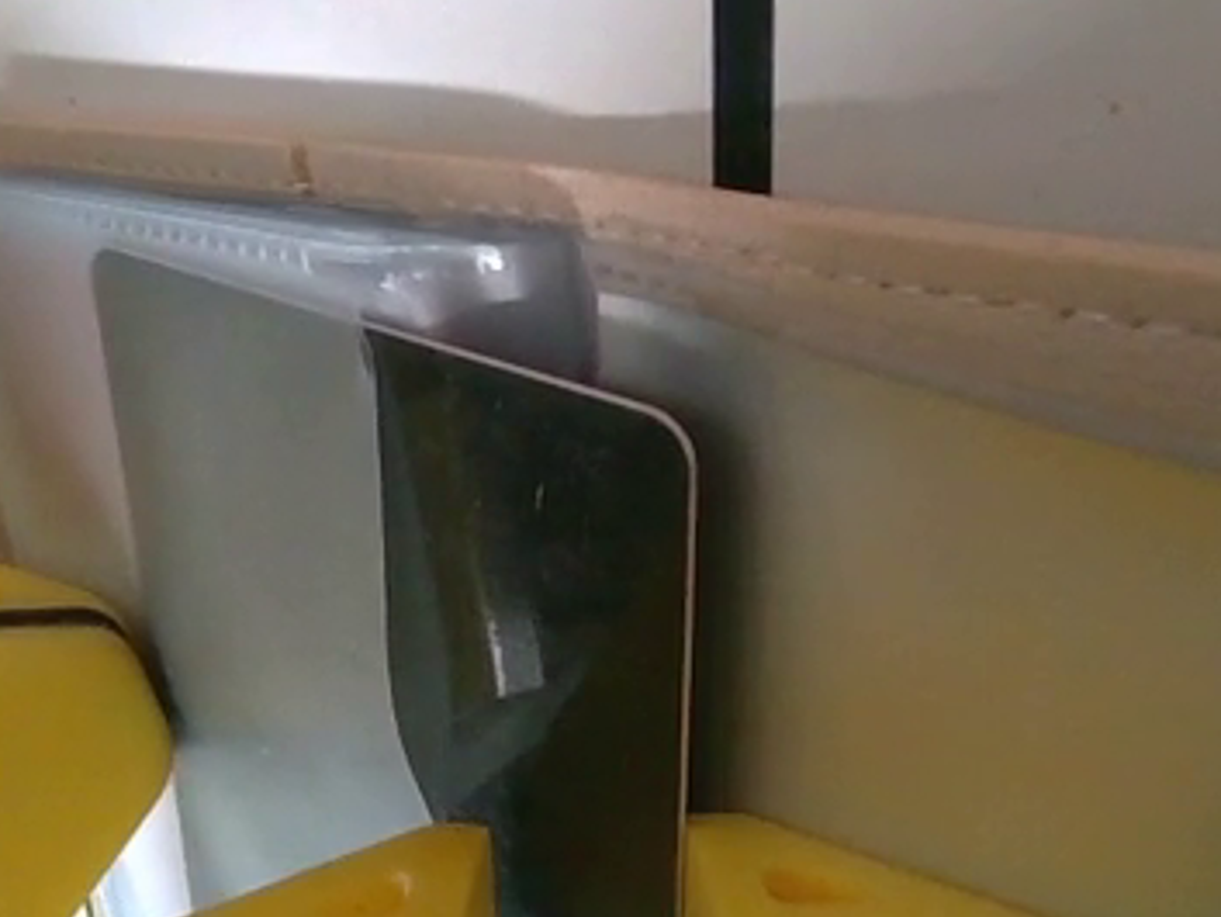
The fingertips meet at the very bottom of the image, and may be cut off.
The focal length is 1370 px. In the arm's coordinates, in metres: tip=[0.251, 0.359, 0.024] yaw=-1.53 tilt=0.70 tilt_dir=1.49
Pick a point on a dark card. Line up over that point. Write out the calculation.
Dark card: pixel (558, 648)
Going straight down, the gripper lands at: (587, 887)
Offset right in the image ~ -0.002 m
Offset up in the image ~ 0.017 m
Image right, in the arm's axes = (cos(yaw), sin(yaw)) = (cos(-1.53), sin(-1.53)) = (0.041, -0.999)
Image up, in the arm's axes = (-sin(yaw), cos(yaw)) = (0.999, 0.041)
Move = offset right * image right + offset up * image up = -0.002 * (0.041, -0.999) + 0.017 * (0.999, 0.041) = (0.017, 0.003) m
Goal = tip + move = (0.251, 0.359) + (0.017, 0.003) = (0.268, 0.362) m
Length of the move = sqrt(0.017**2 + 0.003**2) = 0.017 m
Lined up to begin with (within 0.02 m)? 0.017 < 0.02, so yes
